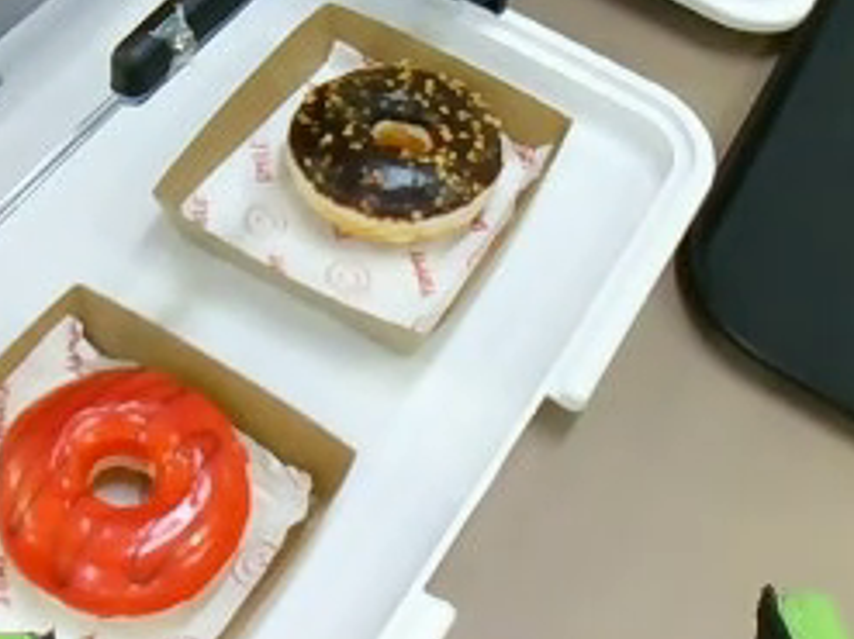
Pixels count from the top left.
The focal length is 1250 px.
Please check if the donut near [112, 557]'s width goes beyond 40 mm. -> yes
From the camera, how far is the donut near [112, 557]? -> 406 mm
